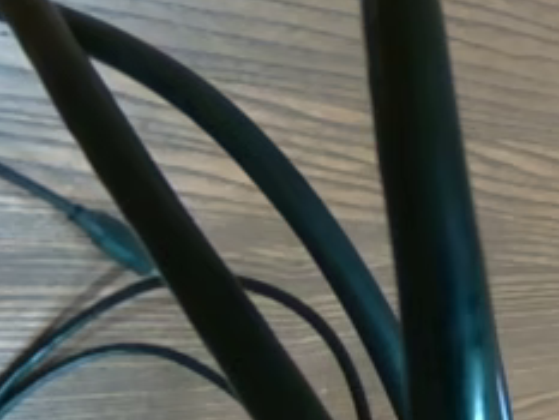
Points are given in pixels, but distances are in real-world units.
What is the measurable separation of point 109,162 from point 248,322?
0.079 ft

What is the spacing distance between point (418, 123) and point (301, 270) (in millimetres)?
316

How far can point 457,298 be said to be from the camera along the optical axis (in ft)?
0.192

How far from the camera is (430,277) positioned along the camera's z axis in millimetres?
59

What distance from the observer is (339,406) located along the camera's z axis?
1.342ft

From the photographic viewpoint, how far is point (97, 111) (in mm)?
94

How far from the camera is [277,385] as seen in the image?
76 millimetres

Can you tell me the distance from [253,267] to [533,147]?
0.629ft

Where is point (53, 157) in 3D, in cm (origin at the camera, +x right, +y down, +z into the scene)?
(-7.7, -1.8, 30.8)

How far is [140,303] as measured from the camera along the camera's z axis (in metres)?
0.337

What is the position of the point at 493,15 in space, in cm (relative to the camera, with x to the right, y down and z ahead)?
(11.1, -10.2, 40.4)

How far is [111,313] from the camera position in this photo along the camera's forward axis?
332mm

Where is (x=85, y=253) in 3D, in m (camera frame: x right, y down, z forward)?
(-0.070, 0.017, 0.321)

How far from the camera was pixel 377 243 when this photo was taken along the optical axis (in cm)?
40.0

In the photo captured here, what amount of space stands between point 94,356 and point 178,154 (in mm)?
87

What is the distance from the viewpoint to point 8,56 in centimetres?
29.3
